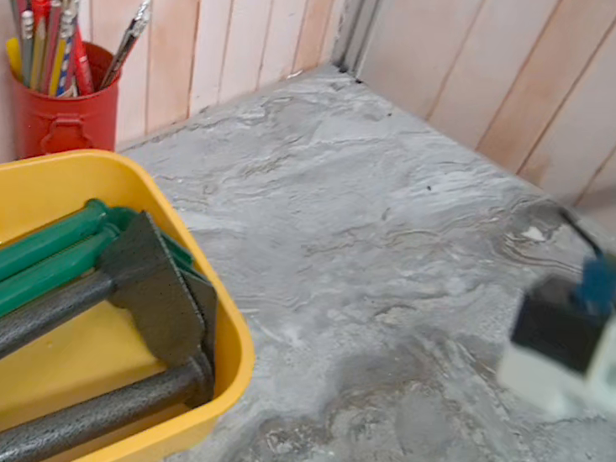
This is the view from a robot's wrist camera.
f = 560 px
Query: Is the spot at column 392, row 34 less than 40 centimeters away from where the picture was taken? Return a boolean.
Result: false
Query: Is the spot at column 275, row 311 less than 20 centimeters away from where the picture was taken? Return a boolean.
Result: false
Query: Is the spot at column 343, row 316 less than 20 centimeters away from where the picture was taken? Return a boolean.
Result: false
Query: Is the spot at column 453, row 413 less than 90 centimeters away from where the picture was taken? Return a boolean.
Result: true
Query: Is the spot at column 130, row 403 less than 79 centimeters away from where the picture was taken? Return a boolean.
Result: true
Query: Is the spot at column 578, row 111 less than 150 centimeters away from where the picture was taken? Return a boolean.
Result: true
